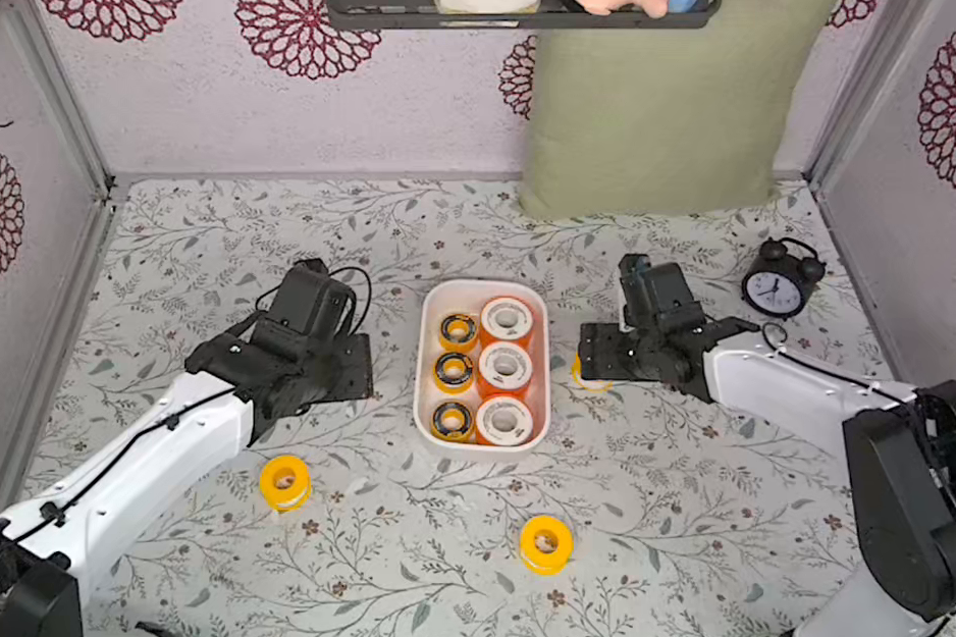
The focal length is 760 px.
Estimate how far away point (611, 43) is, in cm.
95.3
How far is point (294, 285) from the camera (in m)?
0.658
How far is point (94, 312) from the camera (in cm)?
108.8
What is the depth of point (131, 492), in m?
0.481
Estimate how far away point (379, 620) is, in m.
0.817
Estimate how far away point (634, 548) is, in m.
0.866
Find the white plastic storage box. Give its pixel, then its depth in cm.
(438, 300), 102.1 cm
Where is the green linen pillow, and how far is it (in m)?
(621, 119), 1.035 m
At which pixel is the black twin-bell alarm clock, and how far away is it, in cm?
(785, 271), 102.5 cm
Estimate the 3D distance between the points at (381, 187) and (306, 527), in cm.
55.7
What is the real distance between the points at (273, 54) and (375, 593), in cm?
74.2
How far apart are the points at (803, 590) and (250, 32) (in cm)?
98.8
